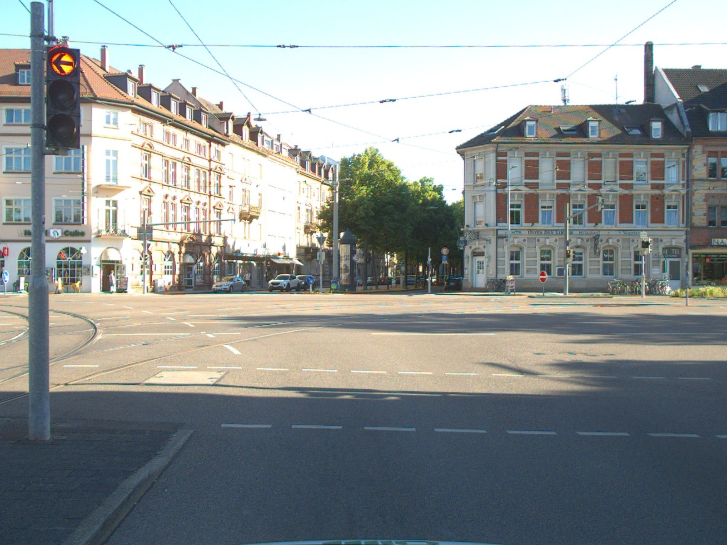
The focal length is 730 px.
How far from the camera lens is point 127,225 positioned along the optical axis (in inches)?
2289

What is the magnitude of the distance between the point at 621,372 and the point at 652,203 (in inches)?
2031

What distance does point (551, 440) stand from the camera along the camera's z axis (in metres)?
6.80

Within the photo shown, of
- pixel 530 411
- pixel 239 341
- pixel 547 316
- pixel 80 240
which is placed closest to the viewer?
pixel 530 411

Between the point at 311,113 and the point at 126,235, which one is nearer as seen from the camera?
the point at 311,113

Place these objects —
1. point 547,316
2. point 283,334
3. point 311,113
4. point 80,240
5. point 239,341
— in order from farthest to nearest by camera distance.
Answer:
1. point 80,240
2. point 547,316
3. point 311,113
4. point 283,334
5. point 239,341

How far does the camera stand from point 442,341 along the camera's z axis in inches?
604

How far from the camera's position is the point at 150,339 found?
14.8 m

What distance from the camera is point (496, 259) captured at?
58181mm

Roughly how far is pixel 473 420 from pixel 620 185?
55208mm

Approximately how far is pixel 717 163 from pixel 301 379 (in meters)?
58.0

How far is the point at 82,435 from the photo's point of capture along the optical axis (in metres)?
6.38

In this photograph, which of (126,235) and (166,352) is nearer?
(166,352)

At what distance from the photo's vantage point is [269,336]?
15.6m

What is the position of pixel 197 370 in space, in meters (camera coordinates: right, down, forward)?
(-2.35, 1.32, 10.37)

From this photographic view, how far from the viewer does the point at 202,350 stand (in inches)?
506

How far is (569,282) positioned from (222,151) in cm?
3733

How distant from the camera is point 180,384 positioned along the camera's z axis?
8974 millimetres

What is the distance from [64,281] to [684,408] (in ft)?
181

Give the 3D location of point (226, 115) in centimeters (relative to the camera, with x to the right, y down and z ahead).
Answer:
(-1455, -1592, 7744)

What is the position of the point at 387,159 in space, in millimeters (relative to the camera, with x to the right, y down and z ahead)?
(2331, -10275, 70169)

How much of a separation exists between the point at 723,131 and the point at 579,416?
58665 millimetres
